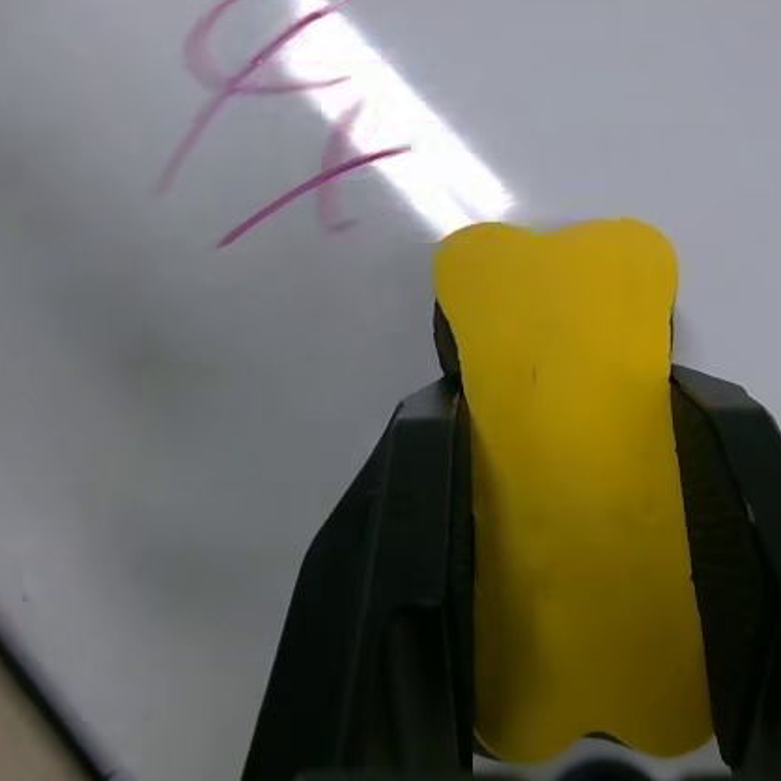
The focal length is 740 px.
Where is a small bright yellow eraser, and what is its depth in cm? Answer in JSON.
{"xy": [589, 645], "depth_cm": 8.0}
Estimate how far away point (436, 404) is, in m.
0.088
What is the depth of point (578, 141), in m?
0.130
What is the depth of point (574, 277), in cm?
9.9
